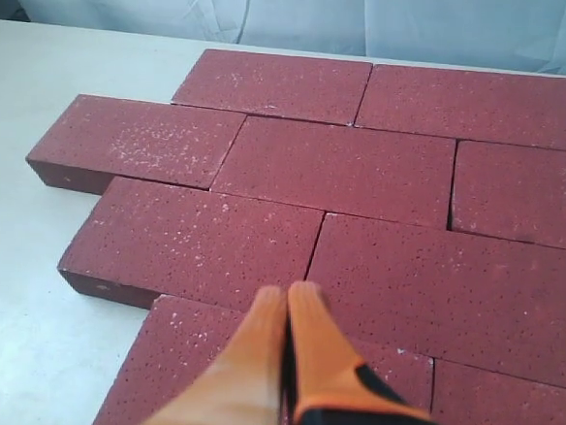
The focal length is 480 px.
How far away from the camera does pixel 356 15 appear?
66.1cm

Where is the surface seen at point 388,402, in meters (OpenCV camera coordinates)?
(0.015, 0.028, 0.071)

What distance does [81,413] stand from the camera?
0.428 metres

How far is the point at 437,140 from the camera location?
498 mm

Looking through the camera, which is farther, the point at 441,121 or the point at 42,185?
the point at 42,185

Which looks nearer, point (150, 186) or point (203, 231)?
point (203, 231)

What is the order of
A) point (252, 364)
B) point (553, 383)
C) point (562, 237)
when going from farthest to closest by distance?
point (562, 237) > point (553, 383) > point (252, 364)

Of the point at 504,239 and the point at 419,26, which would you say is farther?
the point at 419,26

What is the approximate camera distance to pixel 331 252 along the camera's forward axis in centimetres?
43.2

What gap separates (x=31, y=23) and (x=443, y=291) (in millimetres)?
845

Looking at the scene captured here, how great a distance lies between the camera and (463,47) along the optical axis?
0.635 meters

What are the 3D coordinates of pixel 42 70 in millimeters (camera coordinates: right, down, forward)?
(-380, -225, 760)

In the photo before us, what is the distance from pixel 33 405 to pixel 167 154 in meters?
0.271

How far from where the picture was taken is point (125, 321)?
1.565 feet

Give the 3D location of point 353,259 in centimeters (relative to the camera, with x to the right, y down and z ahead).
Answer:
(6.2, 4.2, 42.4)

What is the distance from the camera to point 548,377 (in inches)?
13.56

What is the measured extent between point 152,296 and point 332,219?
181 millimetres

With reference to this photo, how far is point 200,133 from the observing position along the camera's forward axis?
553mm

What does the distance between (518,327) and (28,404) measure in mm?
420

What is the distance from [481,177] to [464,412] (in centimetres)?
22.1

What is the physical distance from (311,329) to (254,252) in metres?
0.352

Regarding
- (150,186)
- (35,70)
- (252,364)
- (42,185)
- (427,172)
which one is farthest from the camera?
(35,70)

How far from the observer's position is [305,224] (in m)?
0.455
